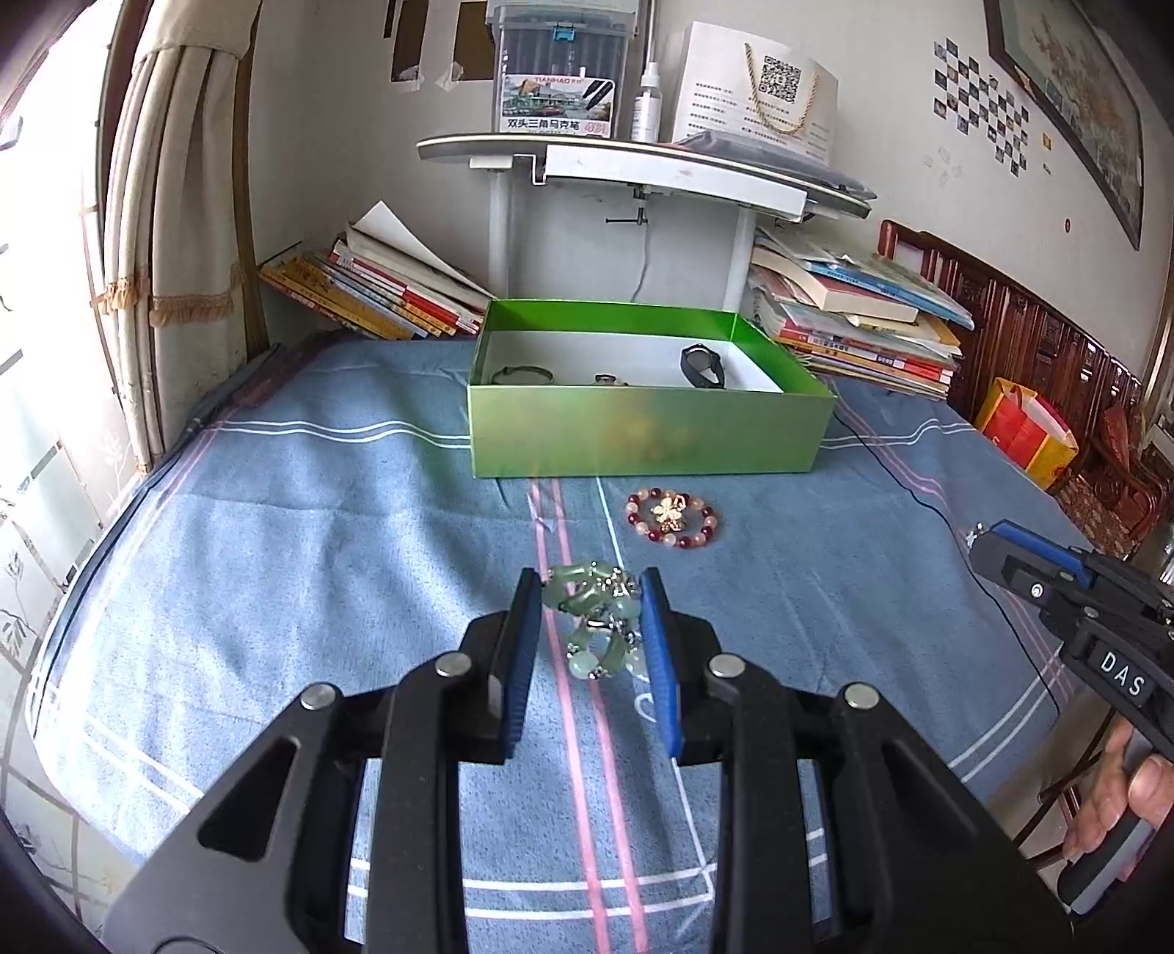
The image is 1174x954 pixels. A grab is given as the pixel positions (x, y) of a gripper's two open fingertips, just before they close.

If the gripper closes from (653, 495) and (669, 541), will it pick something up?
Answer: Yes

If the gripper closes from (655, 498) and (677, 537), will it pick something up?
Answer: Yes

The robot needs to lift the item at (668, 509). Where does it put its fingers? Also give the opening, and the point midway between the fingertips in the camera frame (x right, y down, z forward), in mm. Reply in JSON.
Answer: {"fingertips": [[665, 496], [677, 539]], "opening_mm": 42, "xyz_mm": [55, 33, 290]}

